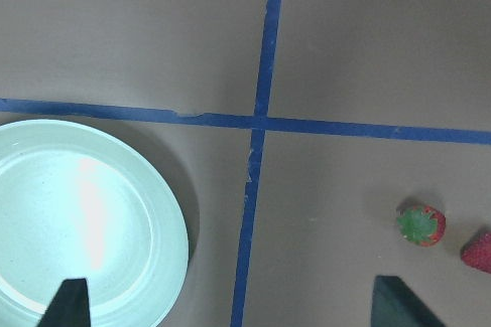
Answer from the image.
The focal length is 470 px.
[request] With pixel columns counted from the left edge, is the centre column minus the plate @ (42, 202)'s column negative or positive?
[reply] Positive.
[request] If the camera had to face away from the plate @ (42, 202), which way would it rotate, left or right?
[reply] Right.
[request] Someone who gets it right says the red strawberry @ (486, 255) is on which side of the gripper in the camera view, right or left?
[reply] Right.
